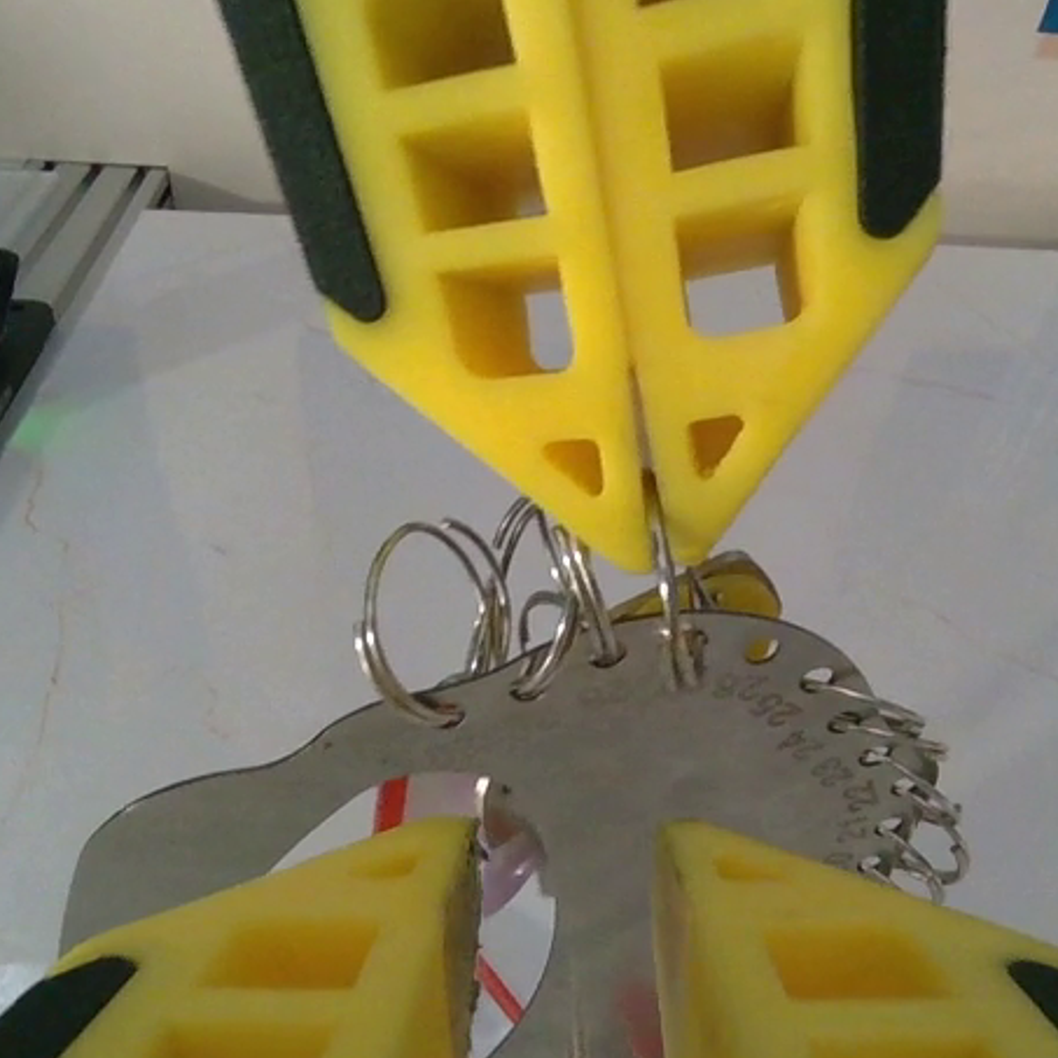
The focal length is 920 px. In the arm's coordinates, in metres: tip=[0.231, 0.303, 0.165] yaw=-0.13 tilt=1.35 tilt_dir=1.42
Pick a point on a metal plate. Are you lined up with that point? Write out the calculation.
Metal plate: pixel (613, 755)
Going straight down, the gripper lands: below the image
Error right in the image ≈ 0.006 m
Error up in the image ≈ 0.015 m
Image right, in the arm's axes = (cos(yaw), sin(yaw)) = (cos(-0.13), sin(-0.13)) = (0.992, -0.130)
Image up, in the arm's axes = (-sin(yaw), cos(yaw)) = (0.130, 0.992)
Move = error right · image right + error up · image up = 0.006 · (0.992, -0.130) + 0.015 · (0.130, 0.992) = (0.008, 0.014) m
Target = tip + move = (0.231, 0.303) + (0.008, 0.014) = (0.239, 0.317) m
Length of the move = √(0.008² + 0.014²) = 0.016 m
Lined up (within 0.02 m)? 0.016 < 0.02, so yes
